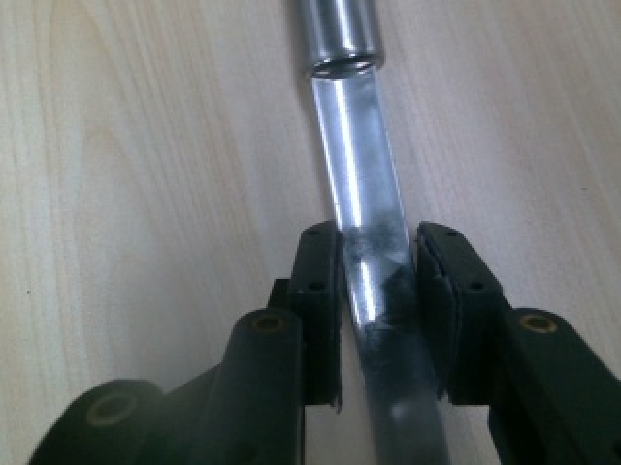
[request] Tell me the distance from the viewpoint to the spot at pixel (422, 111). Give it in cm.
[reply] 11.7 centimeters
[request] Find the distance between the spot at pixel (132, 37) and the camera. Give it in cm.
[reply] 12.8 centimeters
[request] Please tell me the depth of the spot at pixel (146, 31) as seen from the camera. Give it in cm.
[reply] 12.7 centimeters
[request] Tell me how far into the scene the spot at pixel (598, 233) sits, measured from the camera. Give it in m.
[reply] 0.109 meters
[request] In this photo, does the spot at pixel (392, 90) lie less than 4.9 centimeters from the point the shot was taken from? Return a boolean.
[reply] false
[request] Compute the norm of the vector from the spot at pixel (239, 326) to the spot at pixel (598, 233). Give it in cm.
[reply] 9.9 centimeters
